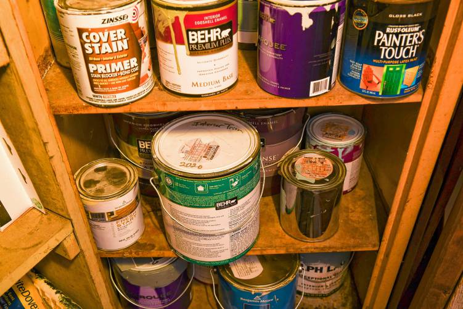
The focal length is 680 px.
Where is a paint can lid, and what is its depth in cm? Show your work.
Position in the image: (205, 145)
Endpoints: (151, 148), (259, 141)
Size in pixels = √((259 - 151)² + (148 - 141)²) = 108 px
Physical size ≈ 16.4 cm
Depth = focal length × physical size / size in pixels = 680 × 16.4 / 108 = 103.3 cm
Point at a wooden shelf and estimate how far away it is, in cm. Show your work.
Position in the image: (229, 100)
Endpoints: (47, 91), (420, 97)
Size in pixels = √((420 - 47)² + (97 - 91)²) = 373 px
Physical size ≈ 51.0 cm
Depth = focal length × physical size / size in pixels = 680 × 51.0 / 373 = 93.0 cm
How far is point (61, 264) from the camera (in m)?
1.108
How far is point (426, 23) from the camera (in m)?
0.869
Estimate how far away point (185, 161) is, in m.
1.003
